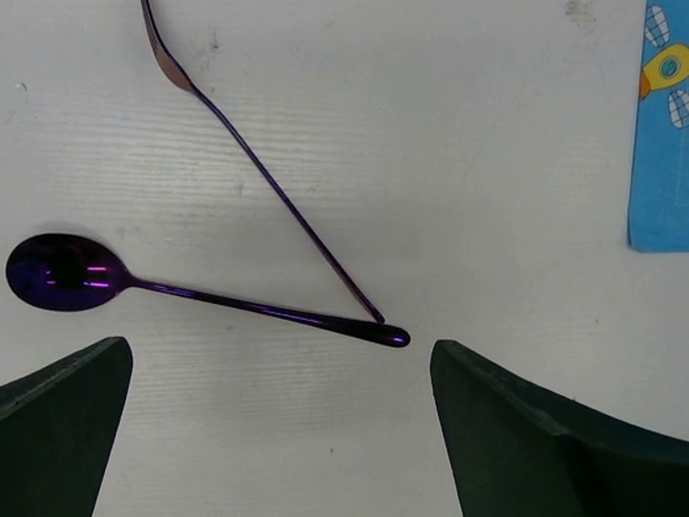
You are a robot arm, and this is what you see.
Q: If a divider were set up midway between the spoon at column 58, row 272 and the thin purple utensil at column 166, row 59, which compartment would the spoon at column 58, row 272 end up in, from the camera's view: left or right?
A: left
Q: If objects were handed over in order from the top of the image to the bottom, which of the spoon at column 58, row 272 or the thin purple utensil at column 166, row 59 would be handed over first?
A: the thin purple utensil
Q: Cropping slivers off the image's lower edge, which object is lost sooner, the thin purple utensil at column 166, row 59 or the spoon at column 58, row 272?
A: the spoon
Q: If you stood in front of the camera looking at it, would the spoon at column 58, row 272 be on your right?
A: yes
